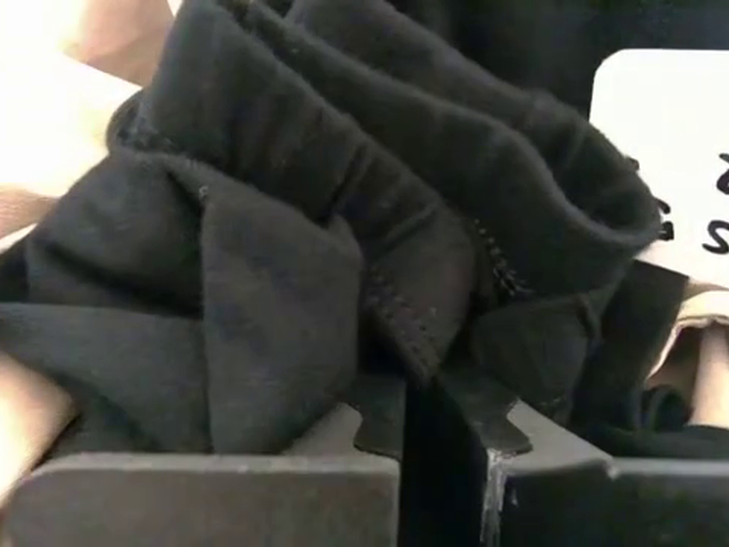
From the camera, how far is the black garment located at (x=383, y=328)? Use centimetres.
8.7 cm.
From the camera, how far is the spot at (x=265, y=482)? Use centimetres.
3.4 cm.
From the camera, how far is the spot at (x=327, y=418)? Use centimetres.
7.0 cm.
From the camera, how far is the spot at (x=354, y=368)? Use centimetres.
8.0 cm.
